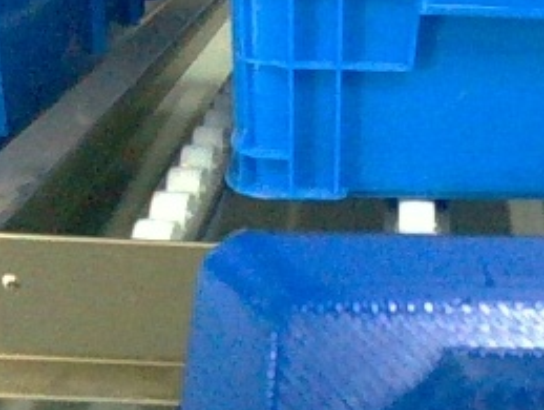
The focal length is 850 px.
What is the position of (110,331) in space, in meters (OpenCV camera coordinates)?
(-0.079, 0.063, 0.451)

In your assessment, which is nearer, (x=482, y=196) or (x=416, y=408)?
(x=416, y=408)

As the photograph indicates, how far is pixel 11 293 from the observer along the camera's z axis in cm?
44.8

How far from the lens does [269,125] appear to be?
47.8 cm

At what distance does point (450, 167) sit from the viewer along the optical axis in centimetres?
48.2

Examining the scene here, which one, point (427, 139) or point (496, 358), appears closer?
point (496, 358)

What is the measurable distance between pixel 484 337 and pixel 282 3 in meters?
0.382

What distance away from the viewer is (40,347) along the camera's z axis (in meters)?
0.464

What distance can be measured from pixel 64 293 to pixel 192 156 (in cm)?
15.5

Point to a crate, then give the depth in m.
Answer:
(498, 36), 0.440 m

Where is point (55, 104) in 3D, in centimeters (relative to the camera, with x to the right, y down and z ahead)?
(-14.2, -6.8, 59.6)

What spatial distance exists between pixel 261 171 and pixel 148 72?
8.65 inches

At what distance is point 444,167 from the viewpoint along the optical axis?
1.583ft

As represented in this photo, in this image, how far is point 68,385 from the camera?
18.69 inches

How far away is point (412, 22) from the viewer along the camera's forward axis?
17.21 inches

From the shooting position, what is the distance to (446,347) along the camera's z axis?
7.9 centimetres

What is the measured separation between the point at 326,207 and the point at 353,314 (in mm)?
443
